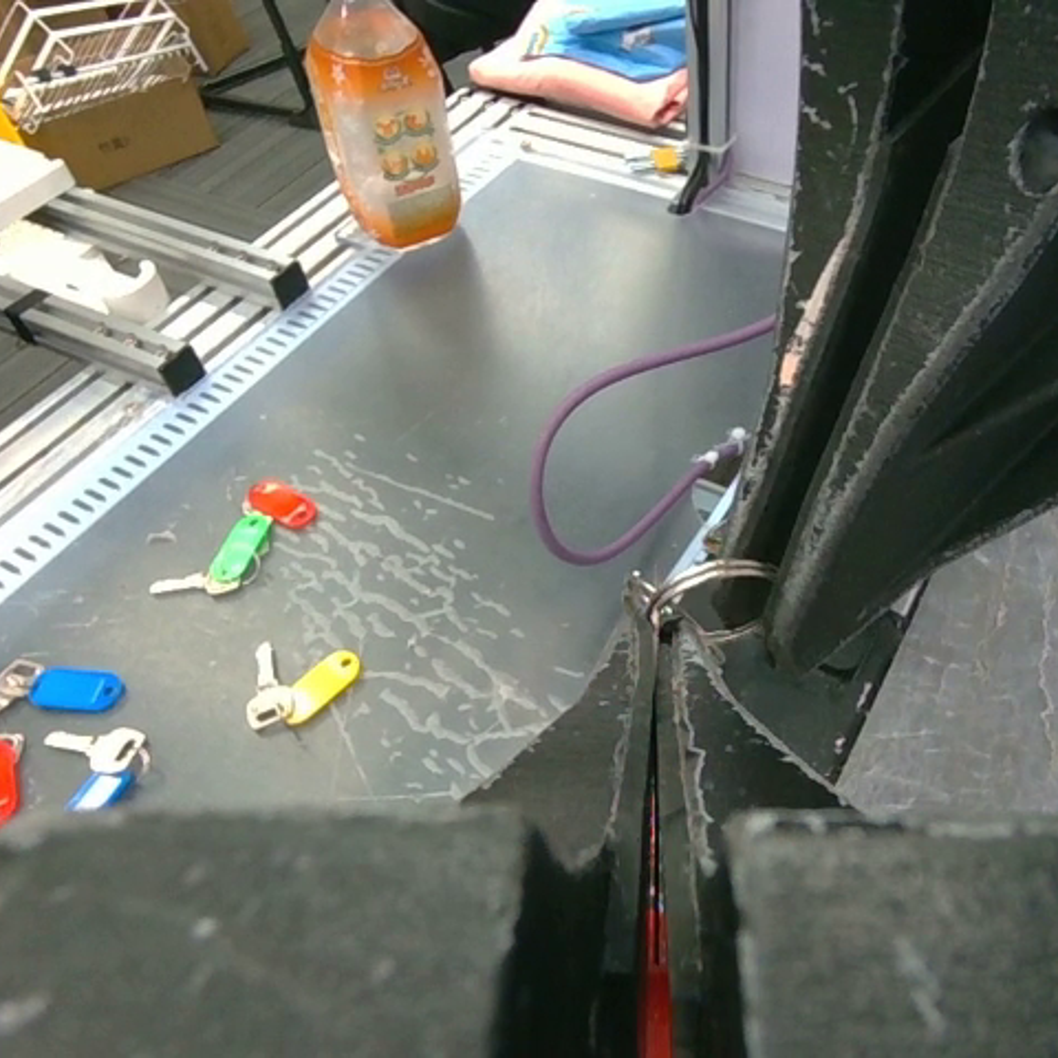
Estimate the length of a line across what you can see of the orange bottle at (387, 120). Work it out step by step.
Real span ~ 9.0 cm
Opposite edges: (324, 136), (446, 106)
Span in the image = sqrt((446 - 324)**2 + (136 - 106)**2) = 126 px
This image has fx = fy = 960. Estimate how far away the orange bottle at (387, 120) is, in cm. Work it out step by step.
Distance = focal length * real span / span in the image = 960 * 9.0 / 126 = 68.6 cm
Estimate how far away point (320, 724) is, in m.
0.491
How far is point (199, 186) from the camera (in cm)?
225.3
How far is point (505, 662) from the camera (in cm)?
51.2
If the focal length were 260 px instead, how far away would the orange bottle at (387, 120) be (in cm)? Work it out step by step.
Distance = focal length * real span / span in the image = 260 * 9.0 / 126 = 18.6 cm
